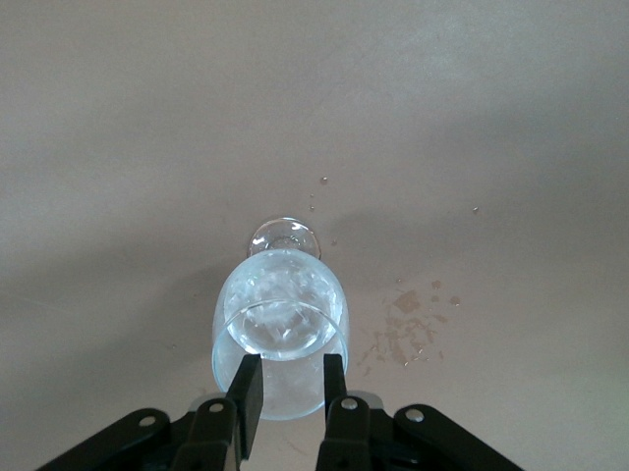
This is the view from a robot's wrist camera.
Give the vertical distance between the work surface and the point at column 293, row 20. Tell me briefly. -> It's 0.000 metres up.
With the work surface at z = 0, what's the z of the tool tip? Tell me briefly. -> The drop is 0.210 metres.
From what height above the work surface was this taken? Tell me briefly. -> It's 0.357 metres up.
